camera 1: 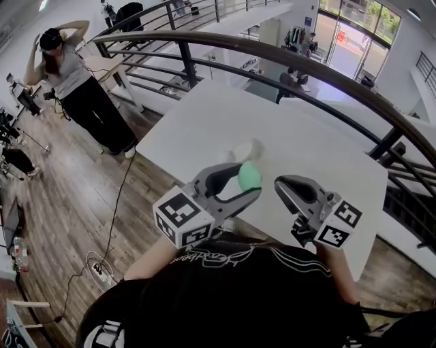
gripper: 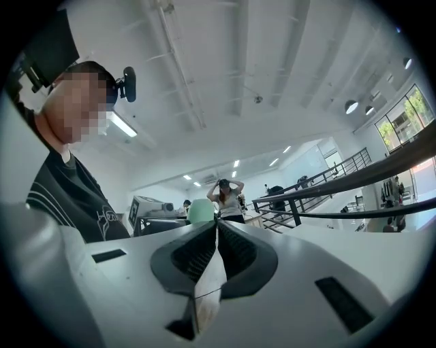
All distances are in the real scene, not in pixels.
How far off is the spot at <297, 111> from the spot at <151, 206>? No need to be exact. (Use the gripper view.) 5.0 meters
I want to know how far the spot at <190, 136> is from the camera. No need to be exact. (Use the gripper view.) 3.1 meters
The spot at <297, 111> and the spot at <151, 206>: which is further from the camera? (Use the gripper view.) the spot at <297, 111>
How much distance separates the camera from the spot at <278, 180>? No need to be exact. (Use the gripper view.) 5.1 meters
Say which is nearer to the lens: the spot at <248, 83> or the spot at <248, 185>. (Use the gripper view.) the spot at <248, 83>
